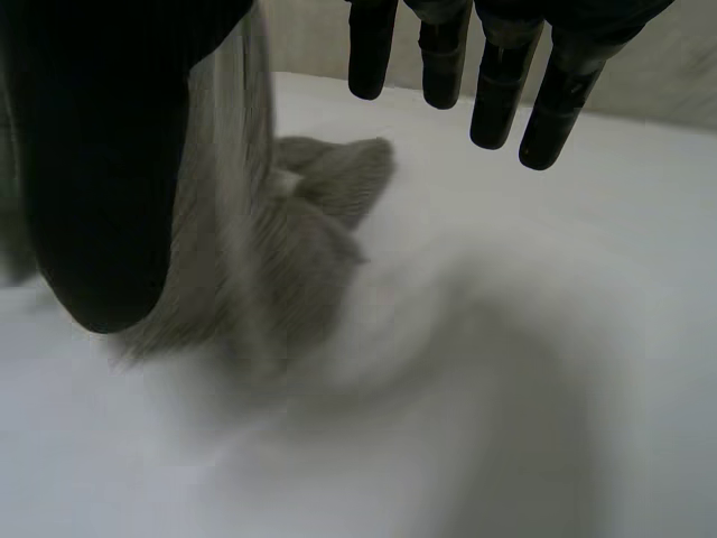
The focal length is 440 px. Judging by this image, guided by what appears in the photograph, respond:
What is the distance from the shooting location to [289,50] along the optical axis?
2.842 ft

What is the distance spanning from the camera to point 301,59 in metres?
0.86

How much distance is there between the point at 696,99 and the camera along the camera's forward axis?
0.52m

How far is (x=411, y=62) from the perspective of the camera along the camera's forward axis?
0.72 m

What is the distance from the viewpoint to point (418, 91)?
72.1 cm

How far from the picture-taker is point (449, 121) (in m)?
0.60

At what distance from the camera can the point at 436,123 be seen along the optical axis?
59.3cm

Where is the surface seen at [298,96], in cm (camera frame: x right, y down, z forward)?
(-9.0, -27.0, 70.6)

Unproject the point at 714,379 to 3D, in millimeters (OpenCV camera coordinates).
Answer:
(157, 50, 191)

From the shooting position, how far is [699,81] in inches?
20.14

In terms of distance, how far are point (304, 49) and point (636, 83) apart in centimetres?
57.0

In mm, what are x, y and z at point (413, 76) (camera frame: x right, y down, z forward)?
(98, -312, 728)

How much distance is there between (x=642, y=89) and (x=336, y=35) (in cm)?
49.6

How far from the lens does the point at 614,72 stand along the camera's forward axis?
557mm

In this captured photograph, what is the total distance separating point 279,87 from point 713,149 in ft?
2.02
